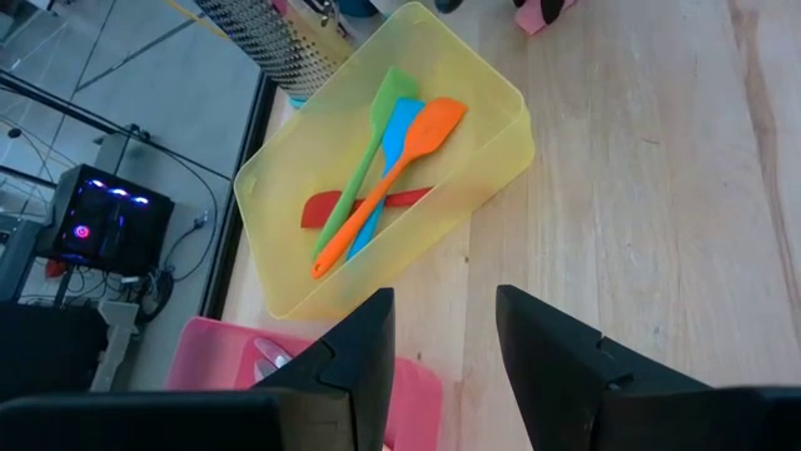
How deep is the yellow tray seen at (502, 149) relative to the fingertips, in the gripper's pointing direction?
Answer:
18.5 centimetres
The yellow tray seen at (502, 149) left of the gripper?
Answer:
no
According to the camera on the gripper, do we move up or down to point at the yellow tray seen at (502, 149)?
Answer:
up
